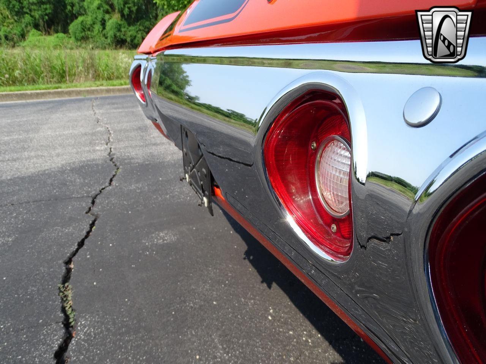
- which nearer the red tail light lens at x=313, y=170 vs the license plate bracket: red tail light lens
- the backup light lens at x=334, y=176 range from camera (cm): 52
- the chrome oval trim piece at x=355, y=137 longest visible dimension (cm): 16
